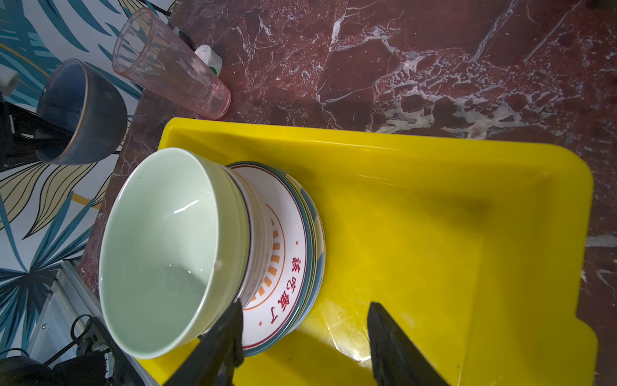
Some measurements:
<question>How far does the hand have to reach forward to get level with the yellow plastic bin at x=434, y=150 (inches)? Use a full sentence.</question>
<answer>To be level with the yellow plastic bin at x=434, y=150, the gripper must still advance 2.8 inches.</answer>
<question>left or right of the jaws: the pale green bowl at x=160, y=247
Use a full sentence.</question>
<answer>Compared with the jaws, the pale green bowl at x=160, y=247 is off to the left.</answer>
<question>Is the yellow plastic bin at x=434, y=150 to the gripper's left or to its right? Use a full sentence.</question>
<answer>To grasp the yellow plastic bin at x=434, y=150, the jaws have to slide right.</answer>
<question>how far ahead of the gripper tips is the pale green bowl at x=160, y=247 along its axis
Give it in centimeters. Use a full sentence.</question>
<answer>Only counting the approach direction, the pale green bowl at x=160, y=247 is forward of the fingertip plane by 11.9 centimeters.</answer>
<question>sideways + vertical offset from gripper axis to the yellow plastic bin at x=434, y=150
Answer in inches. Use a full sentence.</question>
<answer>To line the gripper up with the yellow plastic bin at x=434, y=150 in its own frame, it should move 3.4 inches right and 1.8 inches up.</answer>
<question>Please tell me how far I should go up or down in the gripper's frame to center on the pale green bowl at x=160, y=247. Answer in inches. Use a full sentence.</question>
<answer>The TCP, moving up or down in the end effector's frame to center on the pale green bowl at x=160, y=247, needs to go 2.7 inches down.</answer>
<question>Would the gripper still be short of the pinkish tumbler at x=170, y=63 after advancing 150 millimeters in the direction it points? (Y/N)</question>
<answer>Y.</answer>
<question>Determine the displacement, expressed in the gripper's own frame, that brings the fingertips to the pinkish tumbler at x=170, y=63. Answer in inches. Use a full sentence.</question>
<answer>Measured from the fingertips in the gripper frame, the pinkish tumbler at x=170, y=63 lies 6.5 inches left, 3.8 inches up and 10.1 inches forward.</answer>
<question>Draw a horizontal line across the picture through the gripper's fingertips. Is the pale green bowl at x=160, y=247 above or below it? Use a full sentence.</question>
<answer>In the picture, the pale green bowl at x=160, y=247 is above the gripper's fingertips.</answer>
